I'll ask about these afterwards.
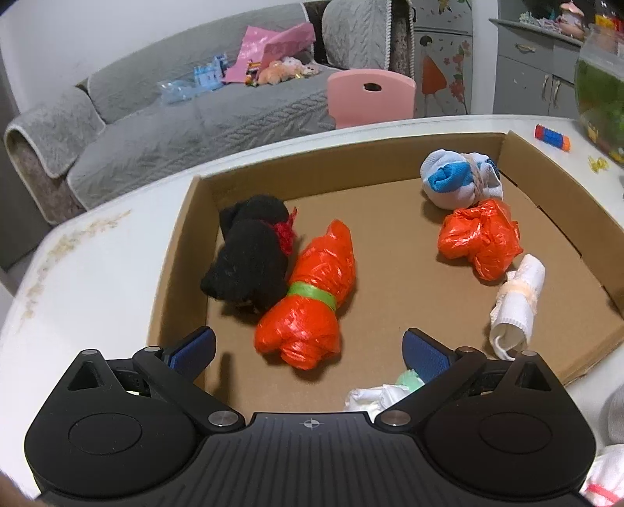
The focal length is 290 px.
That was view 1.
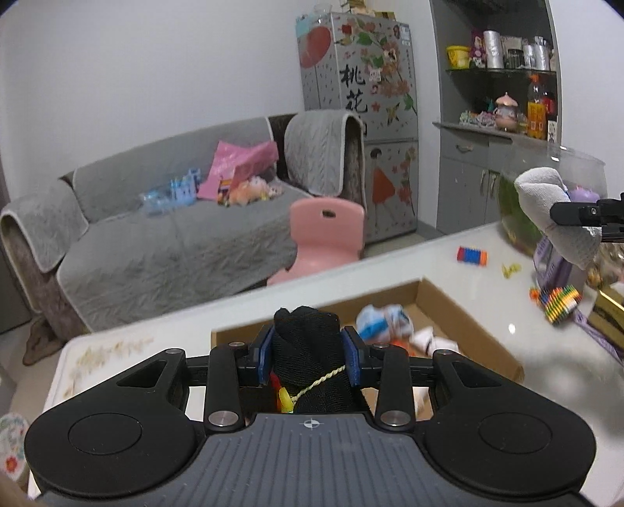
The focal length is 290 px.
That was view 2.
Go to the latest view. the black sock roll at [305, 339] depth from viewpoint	0.128 m
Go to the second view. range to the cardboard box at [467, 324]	0.339 m
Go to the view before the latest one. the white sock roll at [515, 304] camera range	0.120 m
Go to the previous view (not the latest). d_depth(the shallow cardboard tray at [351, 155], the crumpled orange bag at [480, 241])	0.078 m
